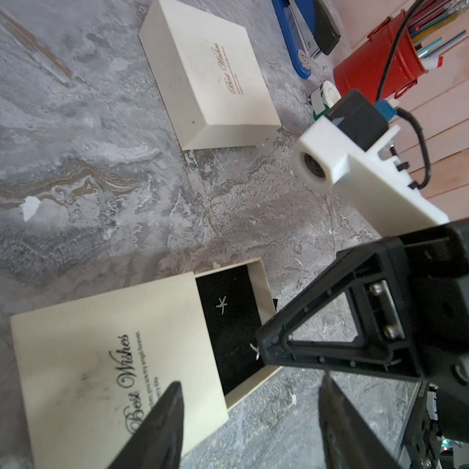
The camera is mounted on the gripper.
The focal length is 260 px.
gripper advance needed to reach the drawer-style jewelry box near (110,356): 1.7 centimeters
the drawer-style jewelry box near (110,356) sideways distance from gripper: 6.0 centimeters to the left
